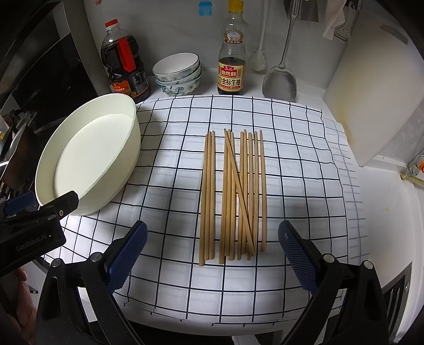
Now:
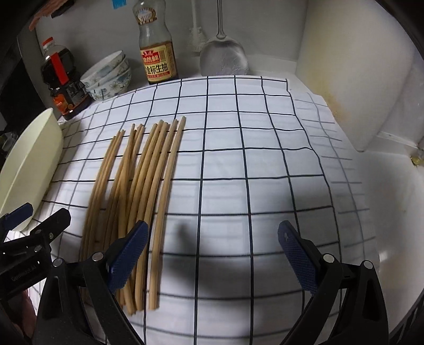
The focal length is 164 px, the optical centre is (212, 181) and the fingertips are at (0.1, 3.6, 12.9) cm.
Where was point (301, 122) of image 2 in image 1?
[328, 144]
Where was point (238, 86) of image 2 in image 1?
[292, 111]
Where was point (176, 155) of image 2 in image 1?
[264, 158]
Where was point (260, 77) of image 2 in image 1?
[305, 107]
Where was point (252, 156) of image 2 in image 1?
[304, 165]
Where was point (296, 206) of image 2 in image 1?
[326, 195]
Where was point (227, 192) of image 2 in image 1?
[294, 184]
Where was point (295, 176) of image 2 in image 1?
[326, 179]
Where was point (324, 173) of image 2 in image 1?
[339, 179]
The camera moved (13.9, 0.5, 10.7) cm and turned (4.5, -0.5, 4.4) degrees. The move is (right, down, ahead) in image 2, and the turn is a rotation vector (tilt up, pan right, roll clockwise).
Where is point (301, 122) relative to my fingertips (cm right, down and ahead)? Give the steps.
Same point in image 1: (328, 144)
Lens distortion: too large to triangulate
Depth ≈ 21.2 cm
Right of the camera ≈ 13.5 cm
Down from the camera ≈ -9.0 cm
Offset = (right, down, depth) - fingertips = (13.5, -9.0, 21.2) - (0.1, 3.6, 12.9) = (13.4, -12.6, 8.3) cm
Between the fingers? no
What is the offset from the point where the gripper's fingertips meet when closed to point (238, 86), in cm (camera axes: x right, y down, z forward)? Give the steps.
Same point in image 1: (292, 111)
Lens distortion: too large to triangulate
Depth ≈ 24.1 cm
Right of the camera ≈ 4.3 cm
Down from the camera ≈ -15.9 cm
Offset = (right, down, depth) - fingertips = (4.3, -15.9, 24.1) - (0.1, 3.6, 12.9) = (4.2, -19.5, 11.2) cm
Between the fingers? no
